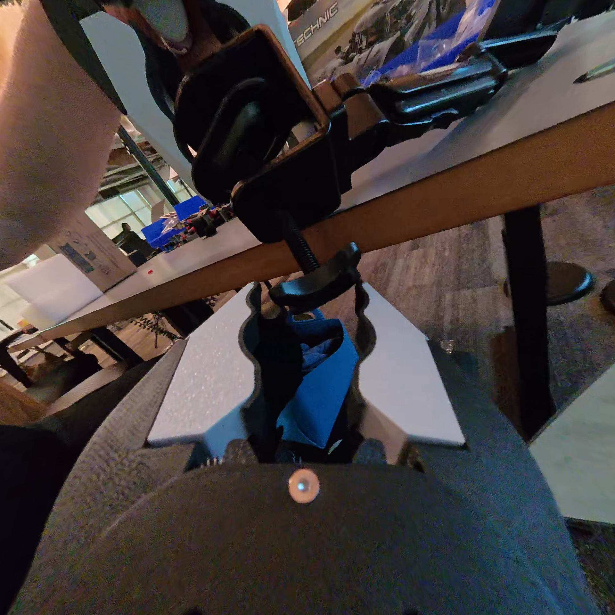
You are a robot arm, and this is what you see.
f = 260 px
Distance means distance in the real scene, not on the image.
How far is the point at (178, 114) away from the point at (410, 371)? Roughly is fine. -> 7 inches.
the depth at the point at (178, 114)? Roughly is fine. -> 6 inches.
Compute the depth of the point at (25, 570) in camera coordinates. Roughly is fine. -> 7 inches.
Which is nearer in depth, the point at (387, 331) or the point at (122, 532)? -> The point at (122, 532).
